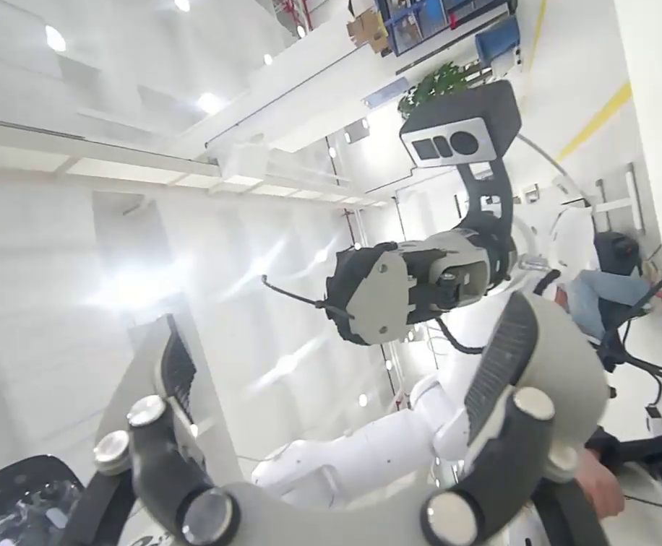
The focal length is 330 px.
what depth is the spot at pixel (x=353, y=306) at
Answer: 7.5in.
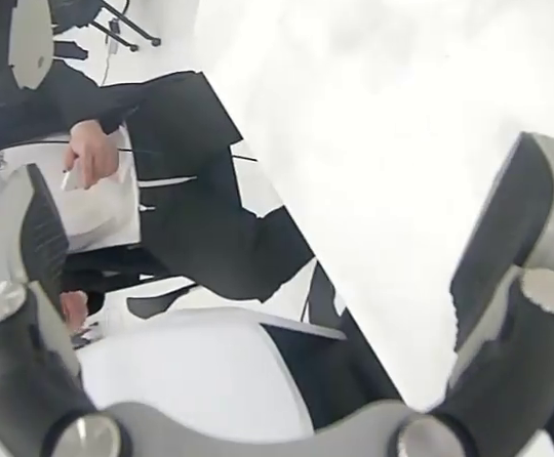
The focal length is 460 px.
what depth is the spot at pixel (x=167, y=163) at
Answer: 39.8in.
